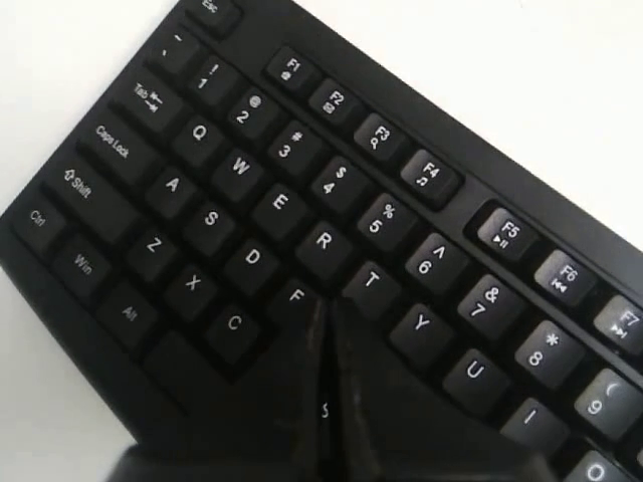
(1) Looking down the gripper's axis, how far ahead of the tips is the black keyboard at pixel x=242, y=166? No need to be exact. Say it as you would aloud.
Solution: Six centimetres.
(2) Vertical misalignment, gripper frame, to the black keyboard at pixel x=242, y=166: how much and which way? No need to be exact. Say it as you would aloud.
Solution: Three centimetres up.
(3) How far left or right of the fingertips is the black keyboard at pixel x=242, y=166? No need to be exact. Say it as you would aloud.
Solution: Three centimetres left.
